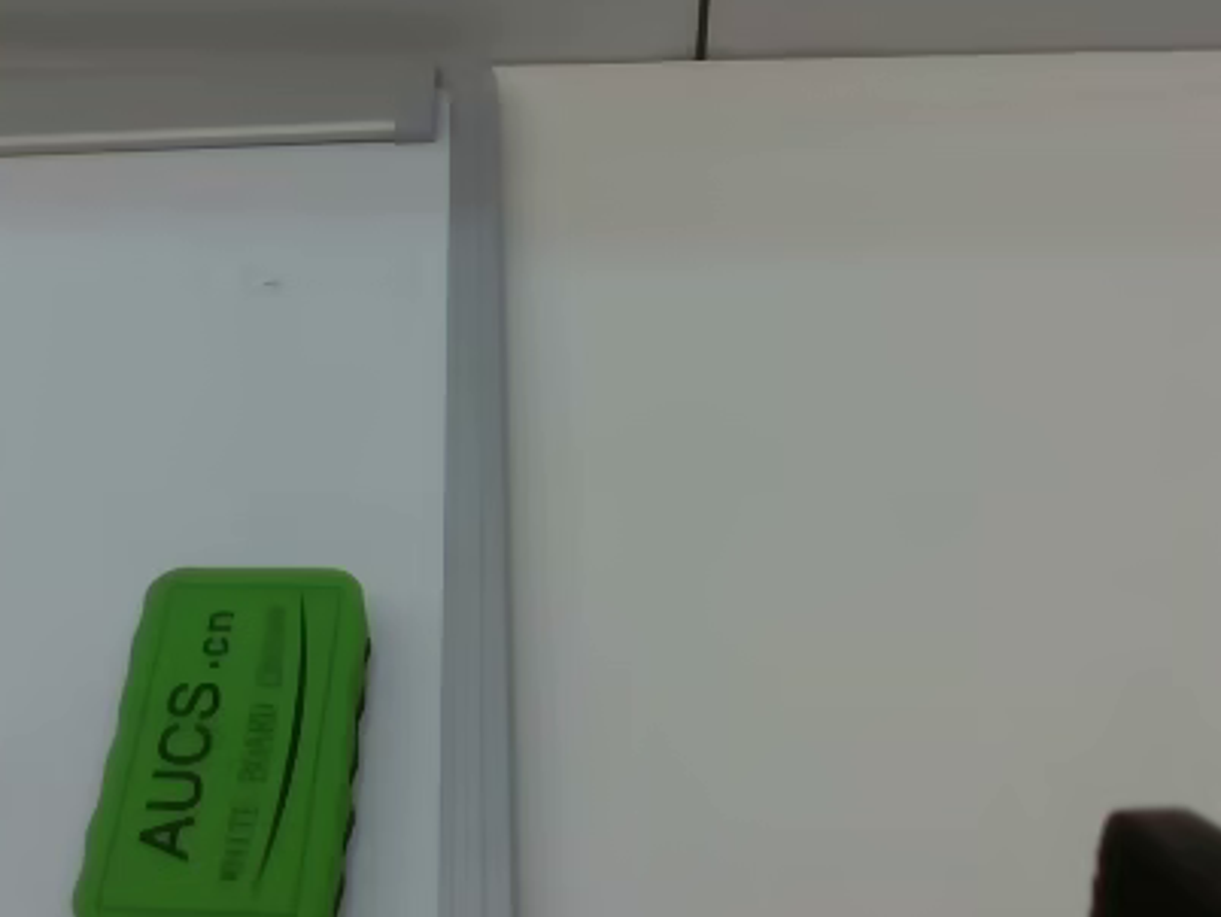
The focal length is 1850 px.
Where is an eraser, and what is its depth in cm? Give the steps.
Pixel: (220, 772)
Edges: (109, 764), (353, 789)
Size in pixels = sqrt((353 - 109)^2 + (789 - 764)^2) = 245 px
Physical size: about 5.7 cm
Depth = focal length * physical size / size in pixels = 1850 * 5.7 / 245 = 43.0 cm
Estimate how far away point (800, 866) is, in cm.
42.9
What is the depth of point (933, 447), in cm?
51.7
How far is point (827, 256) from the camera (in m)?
0.575
